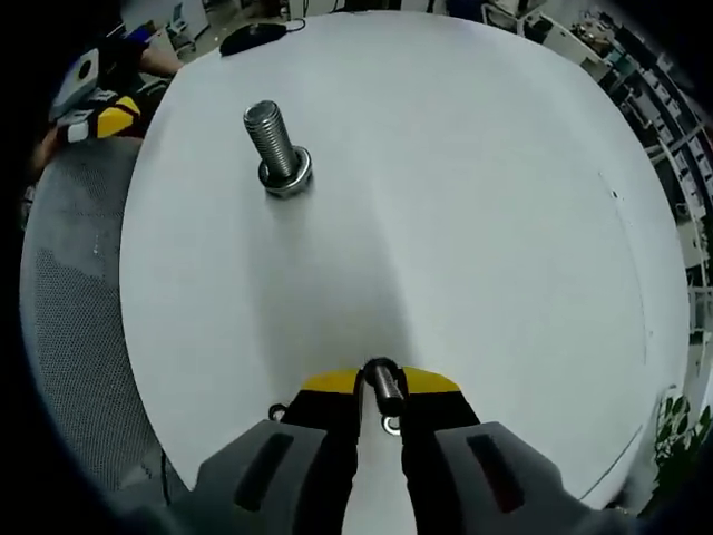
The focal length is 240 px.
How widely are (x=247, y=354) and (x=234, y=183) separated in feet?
0.40

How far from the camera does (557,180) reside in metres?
0.17

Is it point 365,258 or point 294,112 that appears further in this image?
point 294,112

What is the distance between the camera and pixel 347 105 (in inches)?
6.59

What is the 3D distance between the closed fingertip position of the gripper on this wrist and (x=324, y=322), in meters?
0.04

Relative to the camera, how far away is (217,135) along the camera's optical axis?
159 mm

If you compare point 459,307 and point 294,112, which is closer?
point 459,307

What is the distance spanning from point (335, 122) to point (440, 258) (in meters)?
0.13

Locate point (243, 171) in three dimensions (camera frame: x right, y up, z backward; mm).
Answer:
(-96, 73, -150)

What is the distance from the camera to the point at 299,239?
0.464 ft

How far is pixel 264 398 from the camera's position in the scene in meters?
0.12

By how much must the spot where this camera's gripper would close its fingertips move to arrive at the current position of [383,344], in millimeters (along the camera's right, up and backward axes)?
(-3, 10, -3)

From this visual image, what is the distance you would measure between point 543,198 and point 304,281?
203mm

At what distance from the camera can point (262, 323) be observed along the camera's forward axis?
0.426ft

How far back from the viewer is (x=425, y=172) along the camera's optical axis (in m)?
0.15

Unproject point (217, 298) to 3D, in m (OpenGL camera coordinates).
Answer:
(-0.100, -0.021, -0.131)

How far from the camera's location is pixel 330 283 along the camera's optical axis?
5.38 inches

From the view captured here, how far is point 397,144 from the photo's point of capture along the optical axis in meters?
0.16

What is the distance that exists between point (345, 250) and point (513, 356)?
134 mm

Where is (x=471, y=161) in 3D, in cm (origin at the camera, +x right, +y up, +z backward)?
(8.1, 8.4, -16.0)

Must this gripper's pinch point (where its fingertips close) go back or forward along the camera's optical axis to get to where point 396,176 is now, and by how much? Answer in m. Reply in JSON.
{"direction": "forward", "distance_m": 0.026}

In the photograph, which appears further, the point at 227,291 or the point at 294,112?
the point at 294,112

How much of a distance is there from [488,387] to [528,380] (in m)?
0.04

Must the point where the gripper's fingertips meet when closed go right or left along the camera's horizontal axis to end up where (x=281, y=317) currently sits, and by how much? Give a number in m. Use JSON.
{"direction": "left", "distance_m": 0.064}

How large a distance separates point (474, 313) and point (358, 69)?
25.2 centimetres
